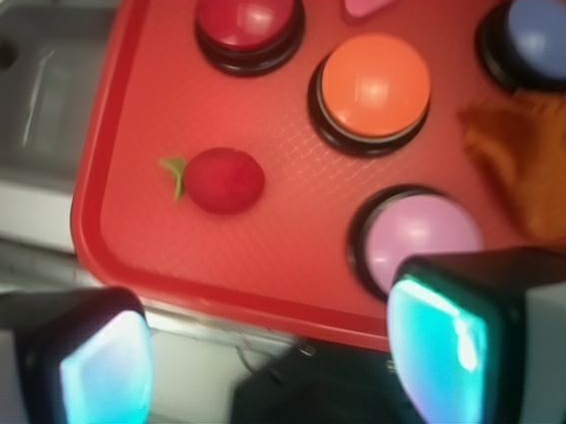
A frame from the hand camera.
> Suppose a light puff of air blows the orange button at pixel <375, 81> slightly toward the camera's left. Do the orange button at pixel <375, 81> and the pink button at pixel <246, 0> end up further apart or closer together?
closer together
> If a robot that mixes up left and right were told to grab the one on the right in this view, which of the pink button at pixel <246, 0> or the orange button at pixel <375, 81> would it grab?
the pink button
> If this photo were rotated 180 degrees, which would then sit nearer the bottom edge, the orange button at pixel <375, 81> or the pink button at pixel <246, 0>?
the pink button
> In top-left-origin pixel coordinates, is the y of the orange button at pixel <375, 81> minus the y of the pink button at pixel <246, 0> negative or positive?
positive
